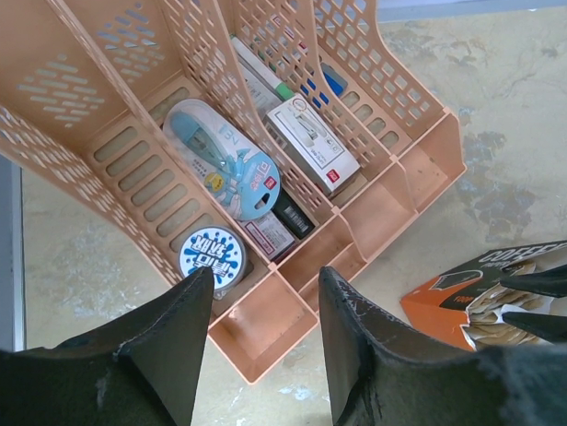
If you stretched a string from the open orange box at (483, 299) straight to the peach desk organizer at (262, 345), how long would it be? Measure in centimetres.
22.7 cm
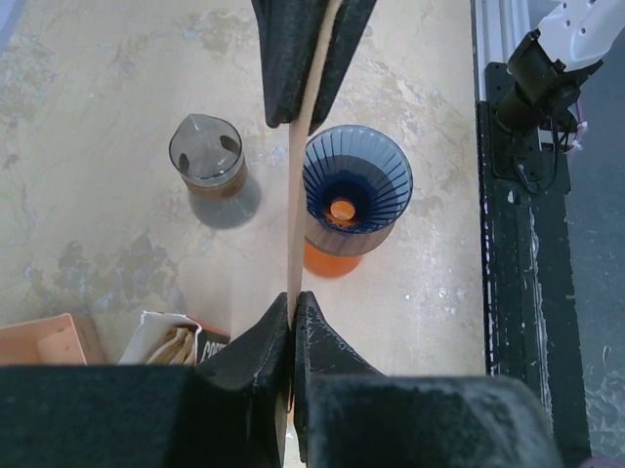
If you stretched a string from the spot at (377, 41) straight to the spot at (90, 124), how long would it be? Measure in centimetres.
44.6 cm
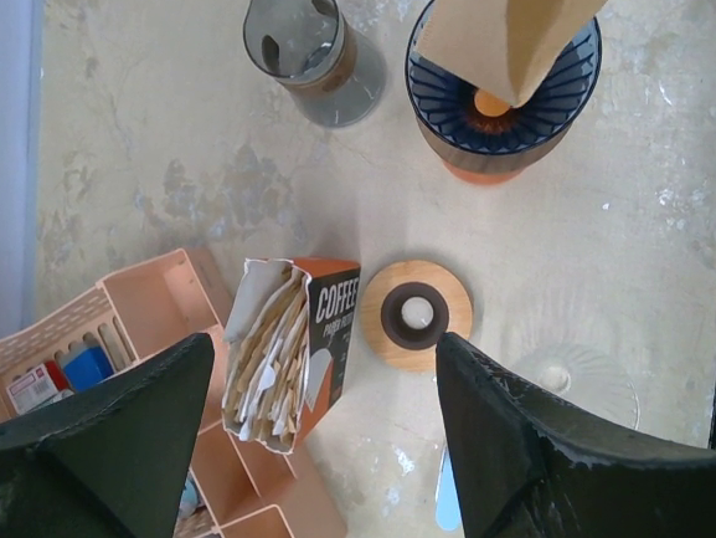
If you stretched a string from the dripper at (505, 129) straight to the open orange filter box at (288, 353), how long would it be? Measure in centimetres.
21.2 cm
